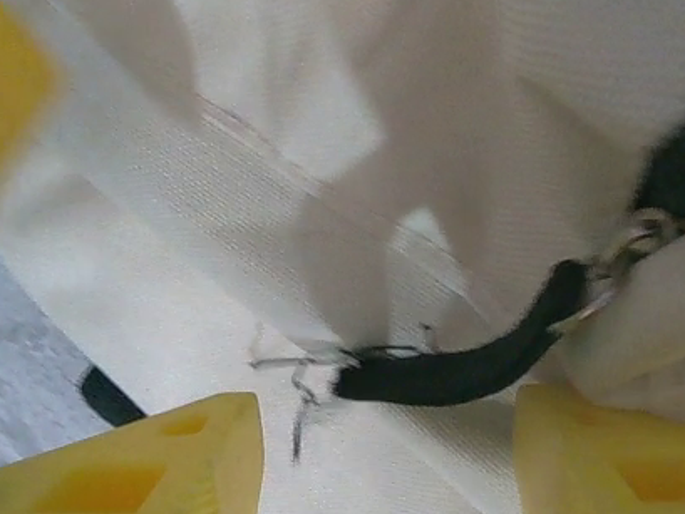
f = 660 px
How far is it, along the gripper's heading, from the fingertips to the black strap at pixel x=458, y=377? approximately 0.2 inches
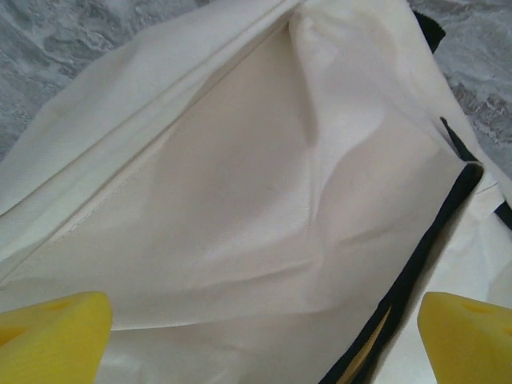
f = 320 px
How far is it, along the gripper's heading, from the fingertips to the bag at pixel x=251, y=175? approximately 4.2 inches
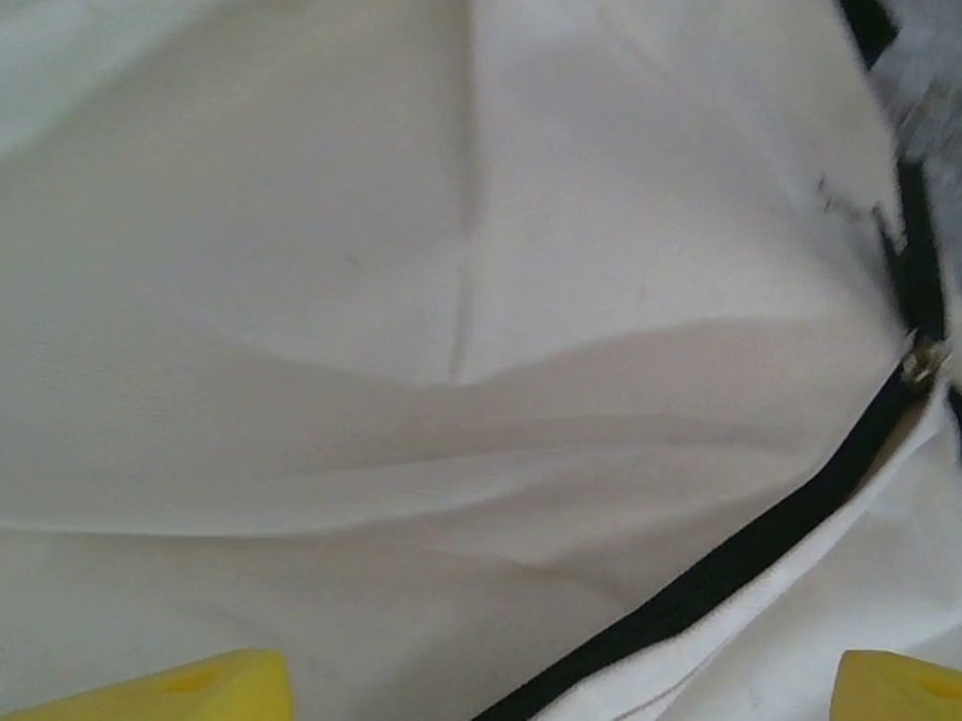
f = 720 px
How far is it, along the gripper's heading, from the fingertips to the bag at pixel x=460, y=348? approximately 4.0 inches
